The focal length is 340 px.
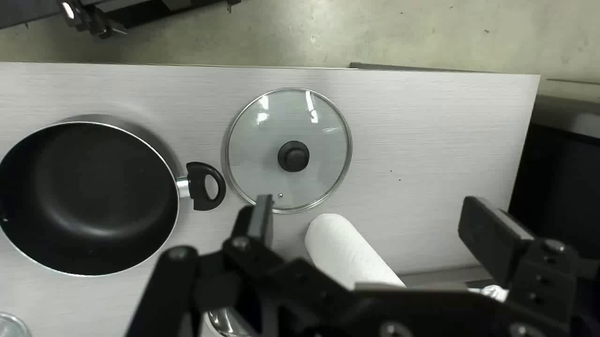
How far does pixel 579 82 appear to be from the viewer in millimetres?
1879

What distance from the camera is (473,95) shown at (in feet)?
2.36

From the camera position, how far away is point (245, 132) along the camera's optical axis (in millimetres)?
631

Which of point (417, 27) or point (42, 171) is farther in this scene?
point (417, 27)

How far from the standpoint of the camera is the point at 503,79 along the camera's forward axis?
0.72 m

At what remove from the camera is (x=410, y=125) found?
70.7 centimetres

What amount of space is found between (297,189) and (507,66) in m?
1.66

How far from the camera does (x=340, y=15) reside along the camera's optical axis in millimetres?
1535

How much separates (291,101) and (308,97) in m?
0.03

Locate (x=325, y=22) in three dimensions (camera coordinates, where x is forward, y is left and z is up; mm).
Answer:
(1531, -111, 656)

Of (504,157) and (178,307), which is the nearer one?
(178,307)

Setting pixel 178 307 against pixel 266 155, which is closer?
pixel 178 307

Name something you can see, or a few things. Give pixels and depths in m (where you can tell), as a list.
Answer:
- black knob (295, 158): 0.614 m
- clear glass lid (262, 159)

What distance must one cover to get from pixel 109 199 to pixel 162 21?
104.2cm

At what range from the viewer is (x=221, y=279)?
4.44 inches

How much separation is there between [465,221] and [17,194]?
628 mm

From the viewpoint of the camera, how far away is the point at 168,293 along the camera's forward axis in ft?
0.30

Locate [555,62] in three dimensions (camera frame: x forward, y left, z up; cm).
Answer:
(186.1, -137.6, 57.8)
